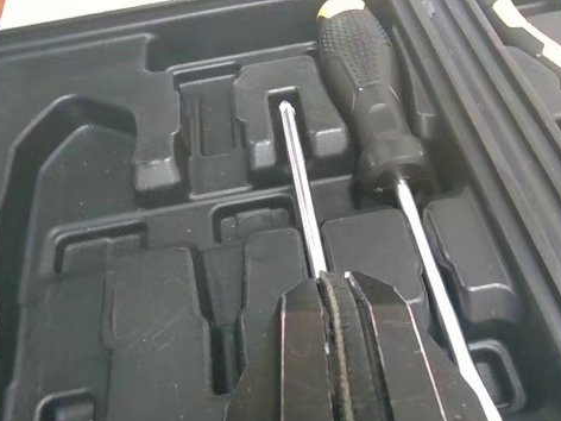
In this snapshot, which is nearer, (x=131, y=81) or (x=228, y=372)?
(x=228, y=372)

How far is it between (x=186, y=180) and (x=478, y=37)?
0.103 metres

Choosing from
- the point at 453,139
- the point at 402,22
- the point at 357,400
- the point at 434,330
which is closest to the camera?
the point at 357,400

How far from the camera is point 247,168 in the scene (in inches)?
5.68

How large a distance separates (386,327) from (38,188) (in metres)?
0.127

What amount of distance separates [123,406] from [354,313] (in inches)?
2.23

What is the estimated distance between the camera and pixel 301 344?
6.9cm

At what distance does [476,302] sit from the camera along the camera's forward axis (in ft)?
0.347

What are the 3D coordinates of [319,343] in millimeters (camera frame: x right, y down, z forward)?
(6, 20, 69)

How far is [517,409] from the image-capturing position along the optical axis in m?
0.097

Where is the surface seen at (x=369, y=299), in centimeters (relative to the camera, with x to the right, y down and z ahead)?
(1.5, 1.6, 8.0)

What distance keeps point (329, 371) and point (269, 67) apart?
120 mm

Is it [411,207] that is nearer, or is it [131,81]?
[411,207]

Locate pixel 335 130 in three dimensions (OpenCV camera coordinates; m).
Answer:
(0.017, -0.024, 0.142)

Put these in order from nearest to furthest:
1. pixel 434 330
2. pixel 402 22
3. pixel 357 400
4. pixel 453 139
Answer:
pixel 357 400 < pixel 434 330 < pixel 453 139 < pixel 402 22

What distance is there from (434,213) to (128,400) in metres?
0.086

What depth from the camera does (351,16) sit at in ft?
0.530

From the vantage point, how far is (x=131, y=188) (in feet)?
0.488

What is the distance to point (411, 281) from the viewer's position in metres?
0.110

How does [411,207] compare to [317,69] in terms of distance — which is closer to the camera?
[411,207]

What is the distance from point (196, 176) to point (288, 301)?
0.073m

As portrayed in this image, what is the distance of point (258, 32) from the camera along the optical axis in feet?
0.593

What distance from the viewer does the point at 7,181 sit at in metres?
0.143
